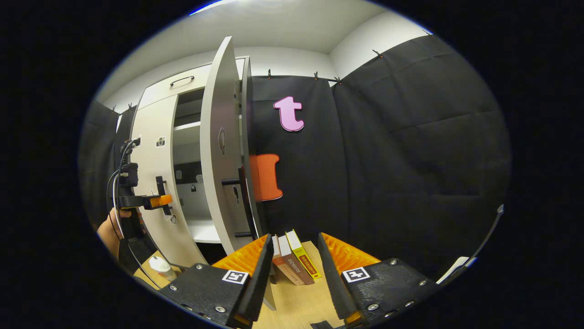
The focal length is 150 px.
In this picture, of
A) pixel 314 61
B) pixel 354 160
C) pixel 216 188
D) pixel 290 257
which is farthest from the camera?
pixel 314 61

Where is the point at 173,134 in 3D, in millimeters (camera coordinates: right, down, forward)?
(-469, -148, 410)

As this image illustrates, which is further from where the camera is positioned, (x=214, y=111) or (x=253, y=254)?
(x=214, y=111)

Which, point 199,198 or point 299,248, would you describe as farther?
point 199,198

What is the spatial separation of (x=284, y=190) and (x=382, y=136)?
67.6 cm

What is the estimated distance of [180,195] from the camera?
0.62 m

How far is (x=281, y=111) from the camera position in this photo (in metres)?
0.85

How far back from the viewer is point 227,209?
213 millimetres

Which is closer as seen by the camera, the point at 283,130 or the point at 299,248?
the point at 299,248

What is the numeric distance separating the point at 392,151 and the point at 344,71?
1.39 meters

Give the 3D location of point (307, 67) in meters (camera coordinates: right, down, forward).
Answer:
(0.161, -1.251, 1.243)

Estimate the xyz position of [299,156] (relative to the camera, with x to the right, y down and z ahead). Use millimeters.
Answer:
(35, -73, 848)

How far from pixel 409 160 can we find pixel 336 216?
0.60 metres

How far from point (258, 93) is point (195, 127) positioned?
0.60 metres

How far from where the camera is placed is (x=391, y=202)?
647mm

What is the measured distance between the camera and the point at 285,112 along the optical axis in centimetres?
85.1

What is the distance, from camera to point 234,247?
0.582 feet

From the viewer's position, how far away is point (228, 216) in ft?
0.68

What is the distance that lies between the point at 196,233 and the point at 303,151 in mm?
747

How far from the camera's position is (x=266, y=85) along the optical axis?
851mm

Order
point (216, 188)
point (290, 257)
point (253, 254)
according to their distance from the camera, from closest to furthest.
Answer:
1. point (253, 254)
2. point (216, 188)
3. point (290, 257)

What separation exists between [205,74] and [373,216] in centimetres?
112.3

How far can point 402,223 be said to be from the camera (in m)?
0.56
